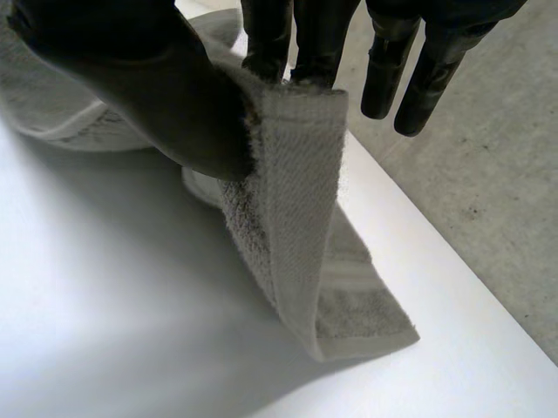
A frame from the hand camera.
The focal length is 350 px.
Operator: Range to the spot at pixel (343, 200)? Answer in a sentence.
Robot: From the lens, the spot at pixel (343, 200) is about 59.6 cm away.
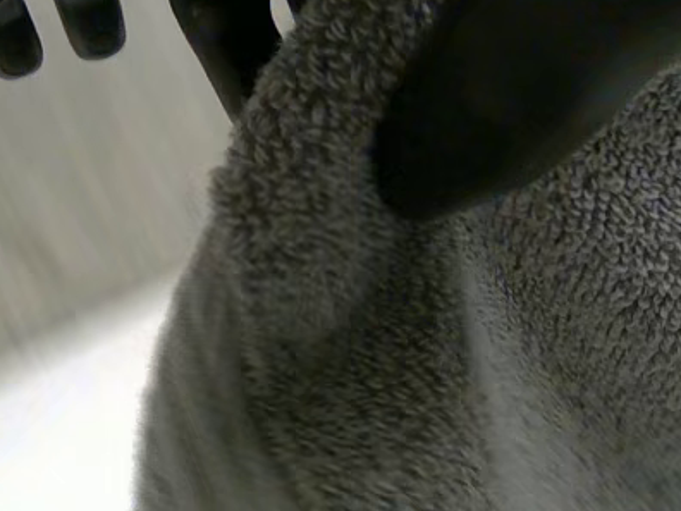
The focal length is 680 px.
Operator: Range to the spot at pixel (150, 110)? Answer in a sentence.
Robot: From the lens, the spot at pixel (150, 110) is about 67.7 cm away.
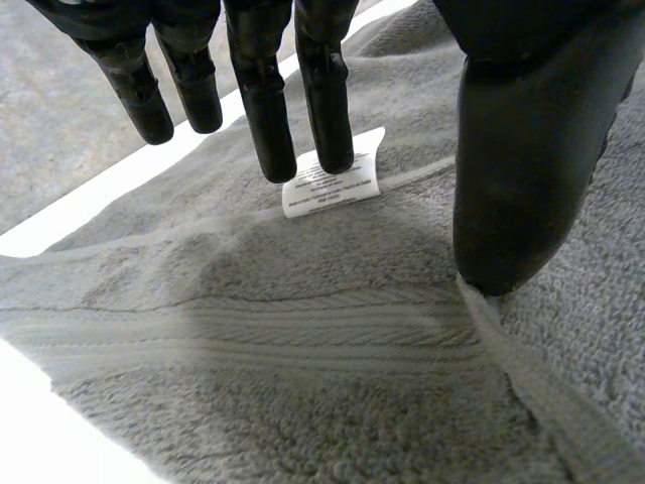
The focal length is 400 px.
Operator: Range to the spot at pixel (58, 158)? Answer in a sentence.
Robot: From the lens, the spot at pixel (58, 158) is about 56.8 cm away.
